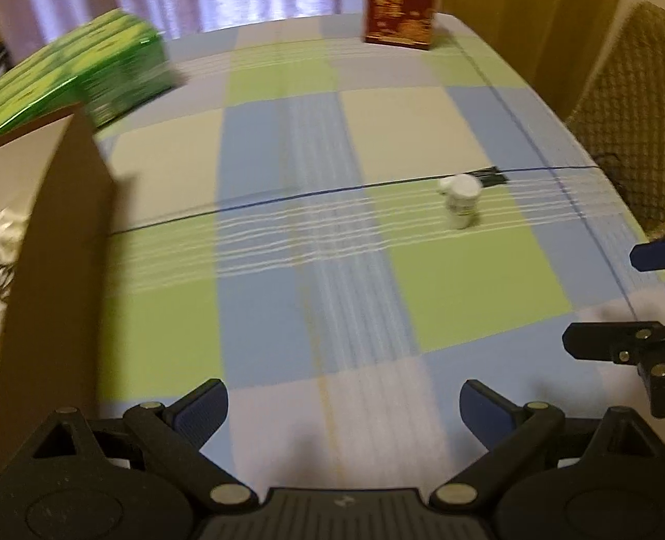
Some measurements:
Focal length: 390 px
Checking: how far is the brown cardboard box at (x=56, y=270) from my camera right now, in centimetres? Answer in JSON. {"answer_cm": 23.1}
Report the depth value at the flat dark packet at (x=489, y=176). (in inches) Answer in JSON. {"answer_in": 14.8}
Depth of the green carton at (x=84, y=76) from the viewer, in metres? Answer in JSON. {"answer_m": 0.368}
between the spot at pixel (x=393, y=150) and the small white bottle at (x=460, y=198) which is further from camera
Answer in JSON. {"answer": "spot at pixel (x=393, y=150)"}
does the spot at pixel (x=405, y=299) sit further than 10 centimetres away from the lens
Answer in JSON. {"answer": true}
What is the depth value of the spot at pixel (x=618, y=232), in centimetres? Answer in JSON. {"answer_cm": 34.0}
